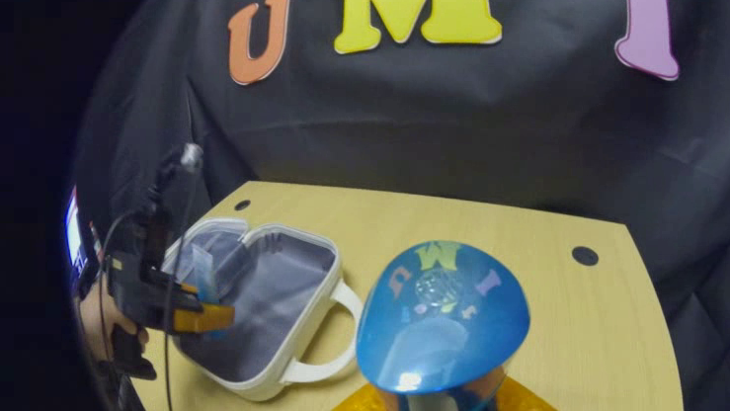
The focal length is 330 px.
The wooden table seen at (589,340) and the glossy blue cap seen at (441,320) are 0.41 m apart.
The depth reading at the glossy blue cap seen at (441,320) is 0.07 m.
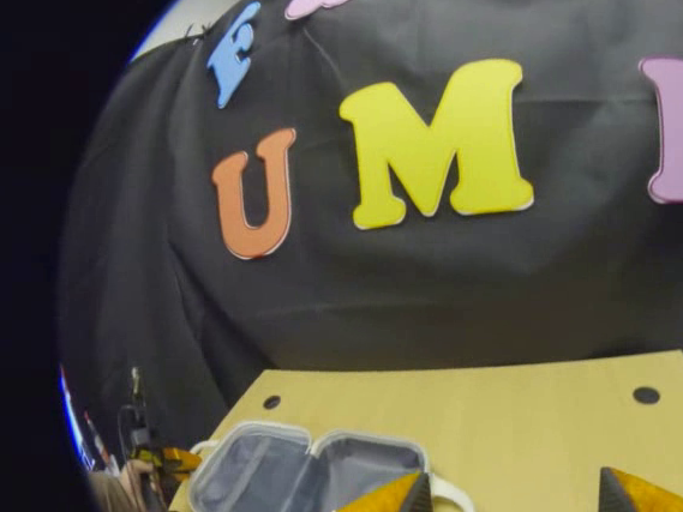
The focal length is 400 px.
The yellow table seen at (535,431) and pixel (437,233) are 0.44 m apart.
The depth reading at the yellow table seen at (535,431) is 0.52 m.
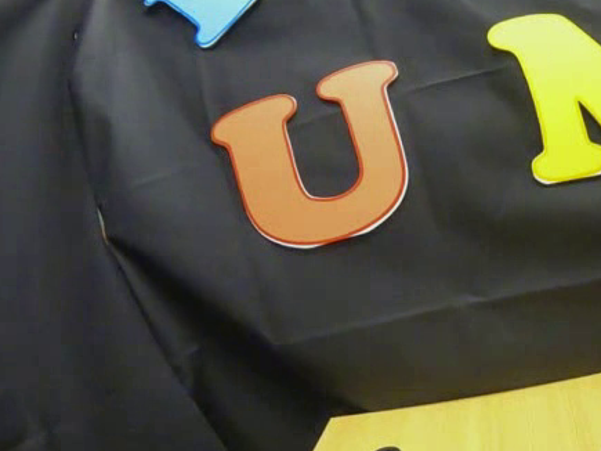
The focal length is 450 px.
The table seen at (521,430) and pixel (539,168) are 0.41 m apart.
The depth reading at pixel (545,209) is 0.53 m.
